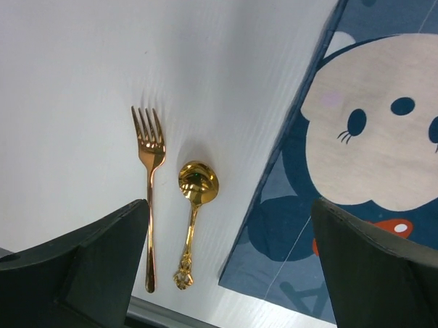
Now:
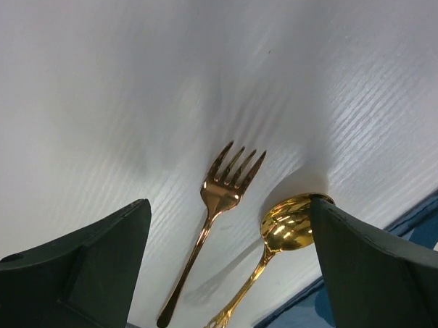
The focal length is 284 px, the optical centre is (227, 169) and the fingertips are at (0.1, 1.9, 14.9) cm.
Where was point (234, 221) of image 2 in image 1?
[167, 175]
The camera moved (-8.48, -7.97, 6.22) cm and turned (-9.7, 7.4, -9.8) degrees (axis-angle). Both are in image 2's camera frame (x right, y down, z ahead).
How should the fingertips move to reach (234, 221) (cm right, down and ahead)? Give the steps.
Match in image 1: (167, 175)
Lens distortion: small
Without the rotation = (167, 175) rotated by (9.7, -7.4, 9.8) degrees = (130, 112)
Parallax in y = 112 - 221 = -109 px
Pixels from centre = 112 - 169 = -57 px
Depth = (focal length · move down - pixels from centre · move ahead) / parallax = (284 · (-7.97) - (-57) · 6.22) / (-109) = (-2263.48 - (-354.54)) / (-109) = -1908.94 / (-109) = 17.5 cm
Right of the camera = (x - centre x) · depth / focal length = (234 - 227) · 17.5 / 284 = 0.4 cm
Down from the camera = (y - centre y) · depth / focal length = (221 - 169) · 17.5 / 284 = 3.2 cm
Offset = (right, down, depth) - fingertips = (0.4, 3.2, 17.5) - (0.1, 1.9, 14.9) = (0.3, 1.3, 2.6) cm
Between the fingers? no
